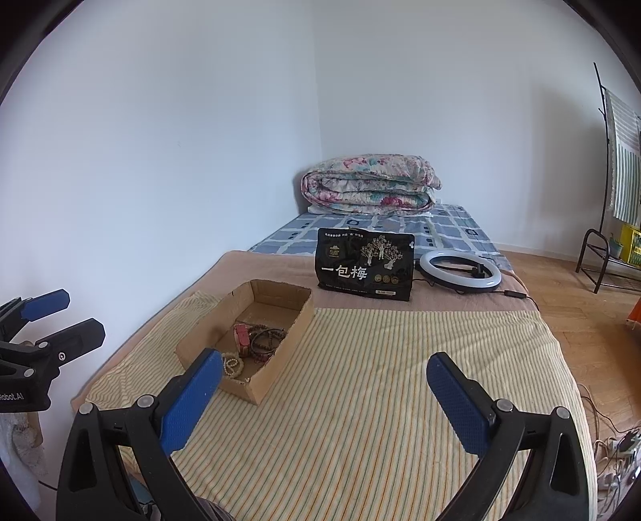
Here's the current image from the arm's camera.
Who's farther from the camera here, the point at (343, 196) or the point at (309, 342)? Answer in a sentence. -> It's the point at (343, 196).
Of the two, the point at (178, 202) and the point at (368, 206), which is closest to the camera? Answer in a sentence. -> That's the point at (178, 202).
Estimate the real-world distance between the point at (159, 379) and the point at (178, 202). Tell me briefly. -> ~49.0 cm
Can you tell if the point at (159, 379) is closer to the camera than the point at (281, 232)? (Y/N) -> Y
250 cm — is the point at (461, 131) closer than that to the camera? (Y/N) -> Y
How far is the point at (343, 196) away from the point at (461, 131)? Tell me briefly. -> Best guess: 99.6 cm.
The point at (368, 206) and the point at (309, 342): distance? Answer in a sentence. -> It comes to 99.1 cm.
